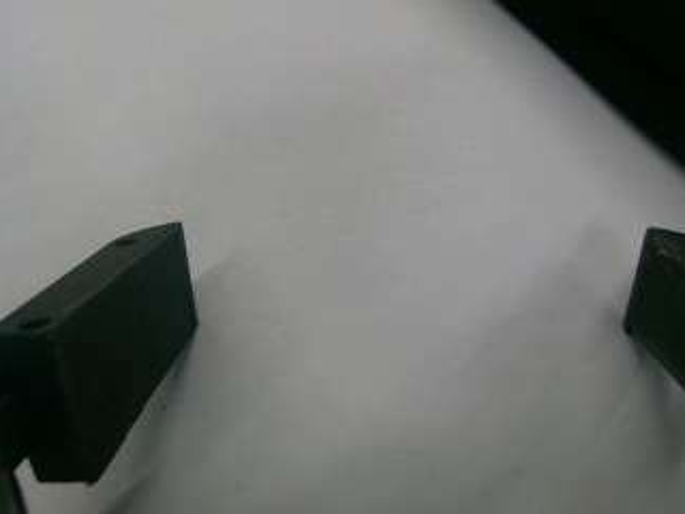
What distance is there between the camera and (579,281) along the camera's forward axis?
0.100 meters

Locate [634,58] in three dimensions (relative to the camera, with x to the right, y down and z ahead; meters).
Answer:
(0.081, -0.055, 0.122)

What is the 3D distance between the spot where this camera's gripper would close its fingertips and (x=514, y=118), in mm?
48

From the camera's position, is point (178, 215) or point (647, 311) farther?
point (178, 215)

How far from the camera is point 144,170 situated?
0.118 meters

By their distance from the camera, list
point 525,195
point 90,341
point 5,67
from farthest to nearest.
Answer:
point 5,67 → point 525,195 → point 90,341

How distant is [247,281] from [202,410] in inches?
1.09

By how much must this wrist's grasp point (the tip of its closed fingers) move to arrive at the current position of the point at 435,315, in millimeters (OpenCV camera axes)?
(1, 11, -11)

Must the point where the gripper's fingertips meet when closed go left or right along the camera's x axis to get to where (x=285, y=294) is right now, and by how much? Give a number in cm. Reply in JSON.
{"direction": "left", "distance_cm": 3.1}

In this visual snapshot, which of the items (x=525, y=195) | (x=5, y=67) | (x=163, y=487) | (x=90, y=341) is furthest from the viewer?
(x=5, y=67)

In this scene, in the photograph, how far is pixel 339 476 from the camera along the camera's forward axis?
87 millimetres

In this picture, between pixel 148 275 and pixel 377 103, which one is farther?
pixel 377 103

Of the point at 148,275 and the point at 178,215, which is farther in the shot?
the point at 178,215

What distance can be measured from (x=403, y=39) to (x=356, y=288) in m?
0.077

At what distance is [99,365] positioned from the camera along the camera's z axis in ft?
0.216

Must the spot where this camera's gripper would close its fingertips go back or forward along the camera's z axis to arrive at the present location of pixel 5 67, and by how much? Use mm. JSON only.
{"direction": "forward", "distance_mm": 23}

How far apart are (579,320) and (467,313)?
0.080 ft

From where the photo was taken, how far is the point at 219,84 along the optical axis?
0.420 ft

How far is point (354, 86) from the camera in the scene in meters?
0.126

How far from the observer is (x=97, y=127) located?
124 mm

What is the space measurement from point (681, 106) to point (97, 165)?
0.496ft

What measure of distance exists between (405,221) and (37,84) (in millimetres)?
106

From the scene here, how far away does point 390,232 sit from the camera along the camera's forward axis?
0.353ft

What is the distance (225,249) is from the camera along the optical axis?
108 millimetres

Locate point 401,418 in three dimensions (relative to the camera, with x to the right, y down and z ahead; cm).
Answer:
(1.2, 3.2, 9.1)

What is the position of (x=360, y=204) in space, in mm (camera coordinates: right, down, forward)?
(5, -13, 111)

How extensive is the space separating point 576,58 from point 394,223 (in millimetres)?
75
